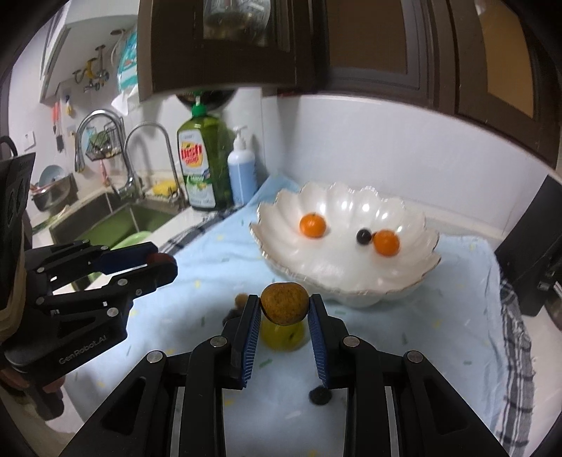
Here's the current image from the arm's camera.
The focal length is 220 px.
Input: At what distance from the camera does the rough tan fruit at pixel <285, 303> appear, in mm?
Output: ~109 millimetres
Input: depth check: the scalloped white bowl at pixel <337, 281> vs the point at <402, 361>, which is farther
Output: the scalloped white bowl at pixel <337, 281>
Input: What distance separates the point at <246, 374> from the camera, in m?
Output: ~0.066 metres
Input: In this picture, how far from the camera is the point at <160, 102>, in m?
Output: ~0.487 metres
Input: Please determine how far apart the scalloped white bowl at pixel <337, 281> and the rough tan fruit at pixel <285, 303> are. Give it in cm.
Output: ~19.8 centimetres
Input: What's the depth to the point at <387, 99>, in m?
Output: ~0.339 metres
